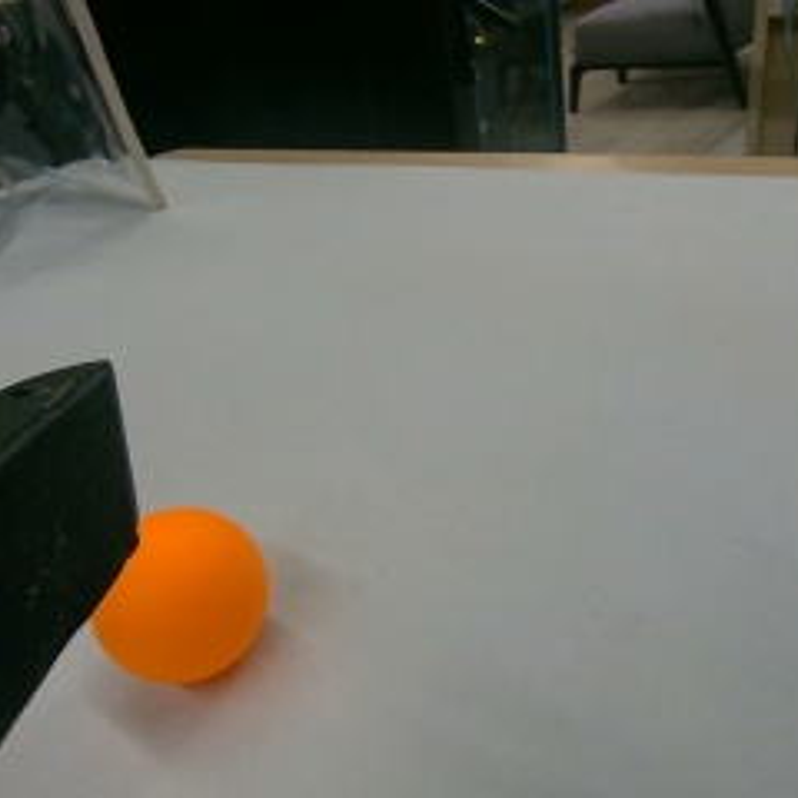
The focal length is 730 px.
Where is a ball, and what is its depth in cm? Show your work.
Position in the image: (184, 593)
Edge pixels: (150, 680), (230, 520)
Size in the image = sqrt((230 - 150)**2 + (680 - 520)**2) = 179 px
Physical size ~ 3.8 cm
Distance = focal length * physical size / size in the image = 730 * 3.8 / 179 = 15.5 cm
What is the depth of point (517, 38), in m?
1.916
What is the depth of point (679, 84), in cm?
321.9
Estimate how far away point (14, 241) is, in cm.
52.1
